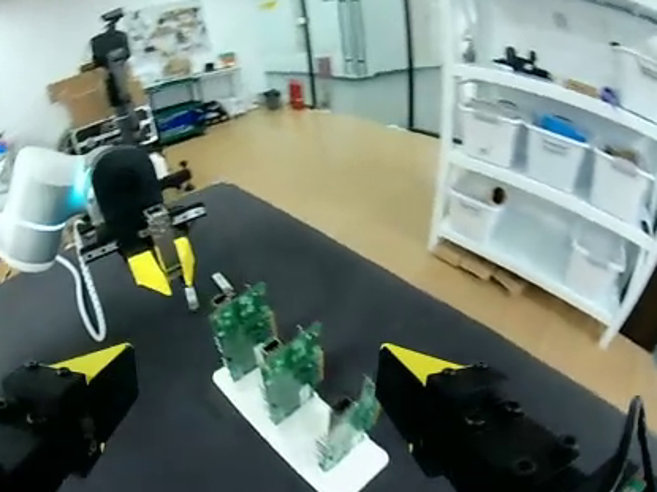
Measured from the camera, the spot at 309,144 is 10.3 ft away.
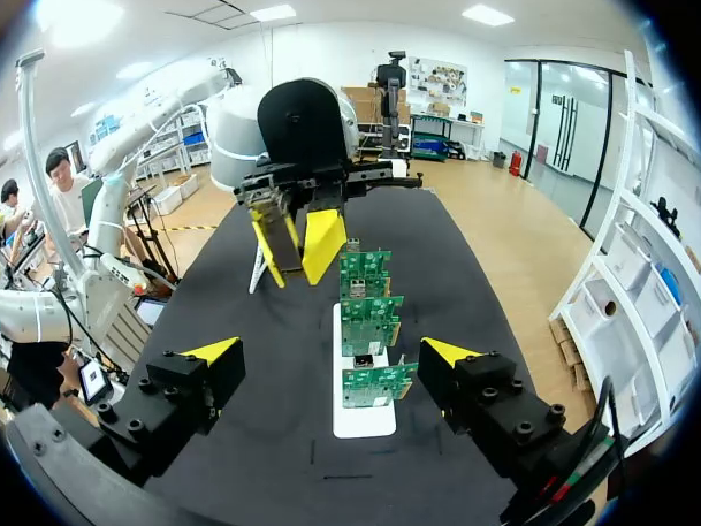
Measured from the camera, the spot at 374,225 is 2.0 ft away.
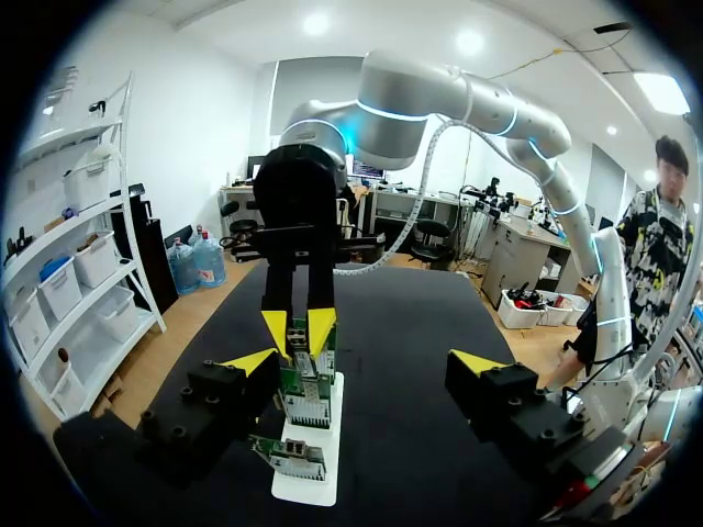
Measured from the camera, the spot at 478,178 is 8.7 ft away.
